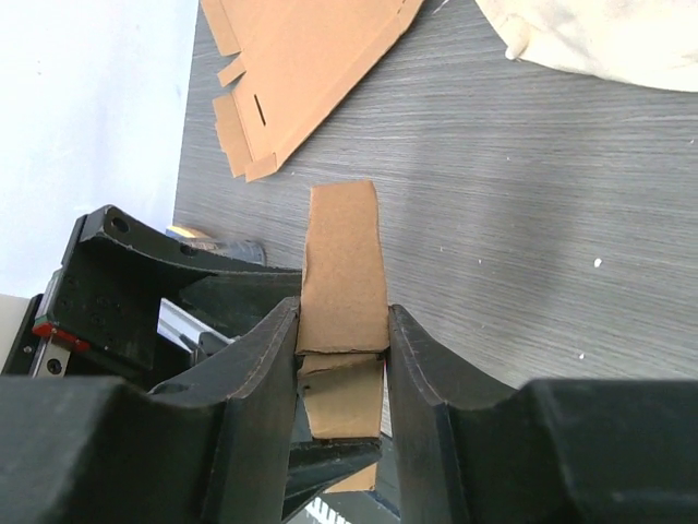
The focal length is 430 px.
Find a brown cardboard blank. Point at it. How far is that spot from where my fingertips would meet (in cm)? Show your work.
Where the fingertips would meet: at (342, 313), depth: about 14.9 cm
Brown cardboard blank: at (345, 289), depth: about 13.8 cm
Ahead = object depth - fingertip depth = 13.8 - 14.9 = -1.1 cm
Right of the fingertips: about 0.1 cm
Down from the fingertips: about -0.9 cm
Distance = sqrt(ahead^2 + right^2 + down^2) = sqrt((-1.1)^2 + 0.1^2 + (-0.9)^2) = 1.4 cm
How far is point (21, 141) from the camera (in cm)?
54.5
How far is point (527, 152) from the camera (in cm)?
30.2
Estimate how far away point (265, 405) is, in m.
0.09
